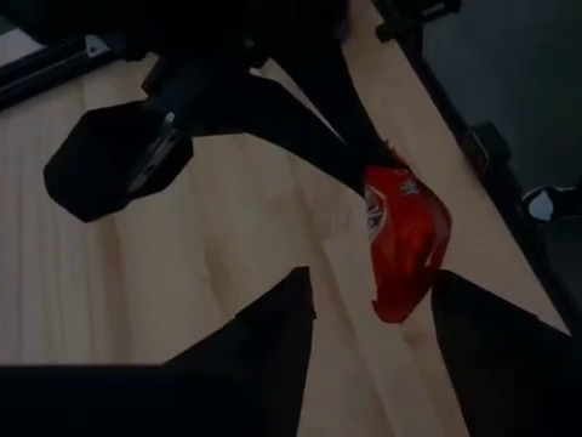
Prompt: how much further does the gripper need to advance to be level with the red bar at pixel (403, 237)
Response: Close to 0.5 in.

